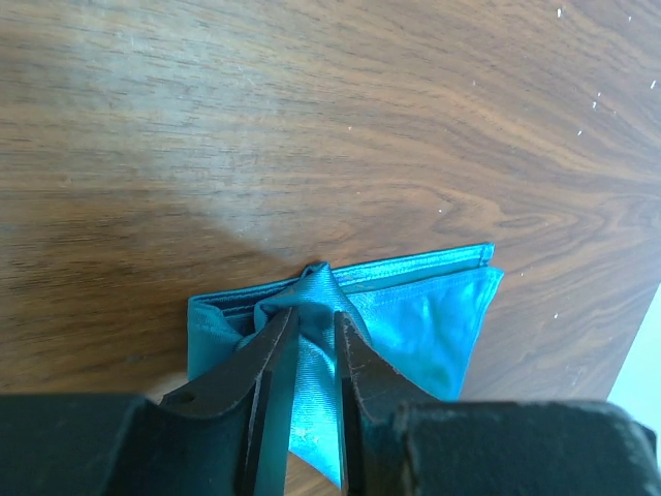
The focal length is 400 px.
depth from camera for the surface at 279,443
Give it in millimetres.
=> 93
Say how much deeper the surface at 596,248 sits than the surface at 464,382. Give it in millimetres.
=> 74
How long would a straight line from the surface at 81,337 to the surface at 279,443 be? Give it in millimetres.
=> 66
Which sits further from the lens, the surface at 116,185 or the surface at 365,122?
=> surface at 365,122
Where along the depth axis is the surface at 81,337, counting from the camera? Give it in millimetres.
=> 113
